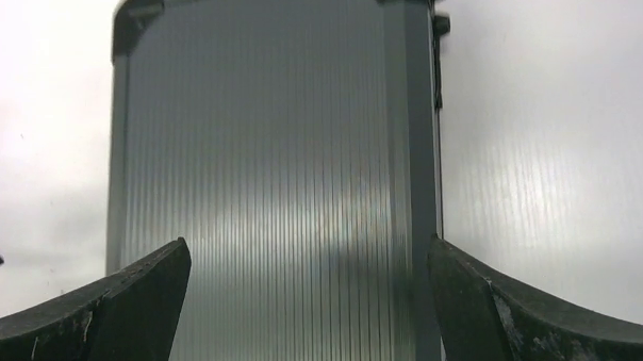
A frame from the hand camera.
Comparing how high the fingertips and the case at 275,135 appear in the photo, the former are lower.
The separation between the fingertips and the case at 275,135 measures 4 inches.
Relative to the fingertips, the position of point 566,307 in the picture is lower.
